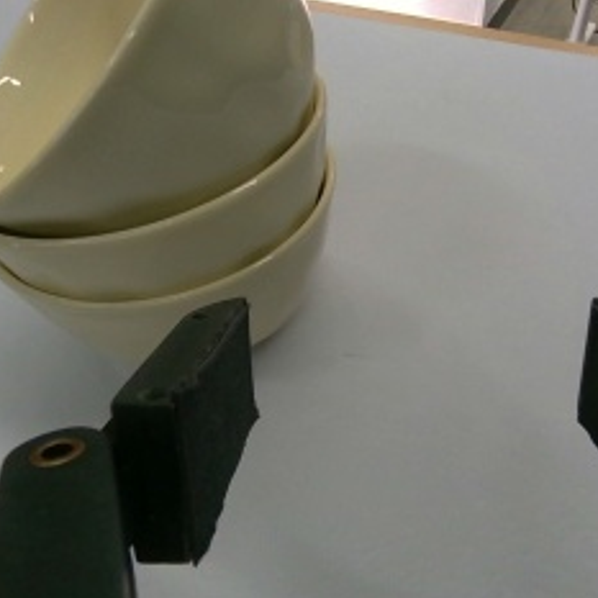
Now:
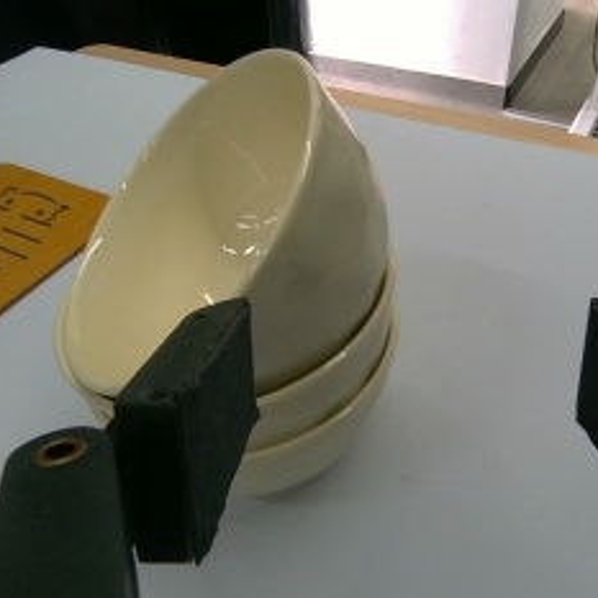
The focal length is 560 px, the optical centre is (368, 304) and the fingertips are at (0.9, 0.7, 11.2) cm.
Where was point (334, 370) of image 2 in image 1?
[247, 196]
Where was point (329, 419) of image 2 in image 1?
[253, 263]
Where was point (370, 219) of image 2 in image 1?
[292, 29]
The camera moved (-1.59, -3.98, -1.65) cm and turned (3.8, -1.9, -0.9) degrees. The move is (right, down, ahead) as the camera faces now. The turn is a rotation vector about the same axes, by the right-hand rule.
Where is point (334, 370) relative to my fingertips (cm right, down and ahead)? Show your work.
Match in image 1: (247, 196)
Lens distortion: small
With the camera's turn undone = (247, 196) rotated by (-3.8, 1.9, 0.9) degrees = (269, 233)
Parallax in y = 233 - 370 = -137 px
Pixels from centre = 233 - 304 = -71 px
Depth = (focal length * move down - pixels from centre * move ahead) / parallax = (560 * (-3.98) - (-71) * (-1.65)) / (-137) = (-2228.8 - 117.15) / (-137) = -2345.95 / (-137) = 17.1 cm
Right of the camera = (x - centre x) * depth / focal length = (334 - 368) * 17.1 / 560 = -1.0 cm
Down from the camera = (y - centre y) * depth / focal length = (370 - 304) * 17.1 / 560 = 2.0 cm
Offset = (right, down, depth) - fingertips = (-1.0, 2.0, 17.1) - (0.9, 0.7, 11.2) = (-1.9, 1.3, 5.9) cm
Between the fingers? no
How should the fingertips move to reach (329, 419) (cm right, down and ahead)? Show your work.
Match in image 1: (253, 263)
Lens distortion: small
With the camera's turn undone = (253, 263) rotated by (-3.8, 1.9, 0.9) degrees = (273, 299)
Parallax in y = 299 - 419 = -120 px
Pixels from centre = 299 - 304 = -5 px
Depth = (focal length * move down - pixels from centre * move ahead) / parallax = (560 * (-3.98) - (-5) * (-1.65)) / (-120) = (-2228.8 - 8.25) / (-120) = -2237.05 / (-120) = 18.6 cm
Right of the camera = (x - centre x) * depth / focal length = (329 - 368) * 18.6 / 560 = -1.3 cm
Down from the camera = (y - centre y) * depth / focal length = (419 - 304) * 18.6 / 560 = 3.8 cm
Offset = (right, down, depth) - fingertips = (-1.3, 3.8, 18.6) - (0.9, 0.7, 11.2) = (-2.2, 3.1, 7.4) cm
Between the fingers? no
